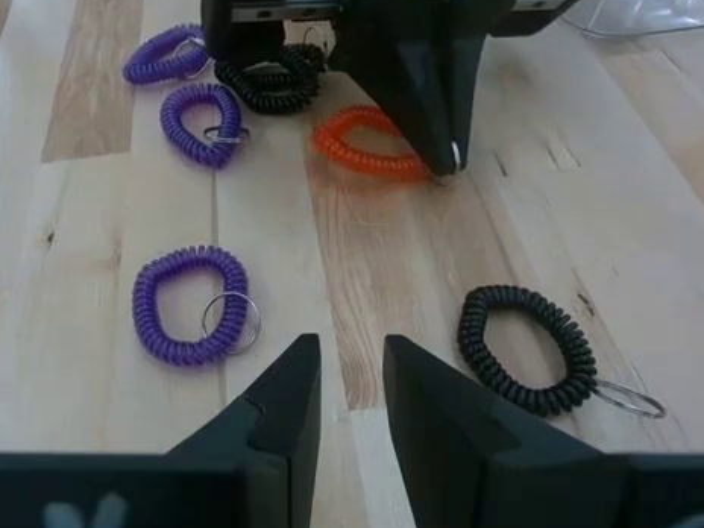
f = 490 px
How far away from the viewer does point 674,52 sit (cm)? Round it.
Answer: 30 cm
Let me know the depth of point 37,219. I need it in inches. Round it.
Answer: 9 in
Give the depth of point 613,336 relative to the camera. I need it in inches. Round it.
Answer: 8 in
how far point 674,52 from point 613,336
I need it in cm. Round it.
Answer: 19 cm
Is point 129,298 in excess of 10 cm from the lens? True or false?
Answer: true
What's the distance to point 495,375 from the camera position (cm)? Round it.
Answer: 18 cm
